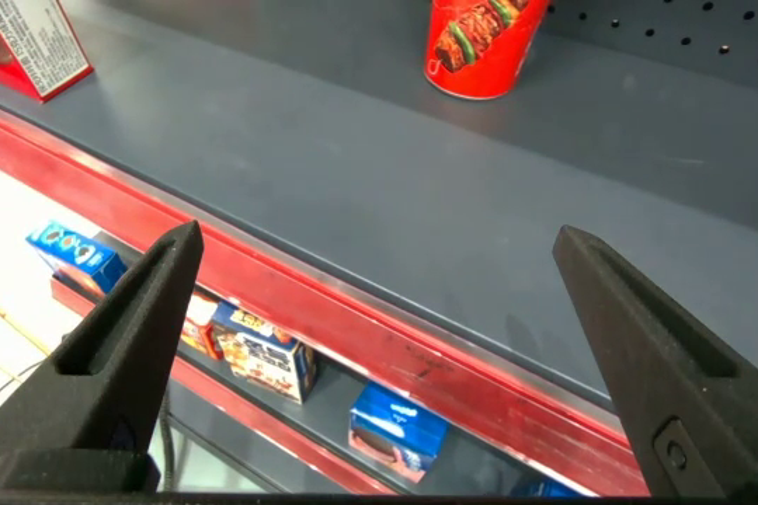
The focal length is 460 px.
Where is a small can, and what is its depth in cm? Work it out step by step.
Location: (480, 28)
Edge pixels: (427, 49), (527, 49)
Size in the image = 527 - 427 = 100 px
True size ≈ 7.0 cm
Distance = focal length * true size / size in the image = 460 * 7.0 / 100 = 32.2 cm
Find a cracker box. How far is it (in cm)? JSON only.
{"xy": [9, 37], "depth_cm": 29.5}
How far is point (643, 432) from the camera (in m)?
0.086
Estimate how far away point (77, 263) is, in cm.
63.9
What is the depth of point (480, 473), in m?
0.550
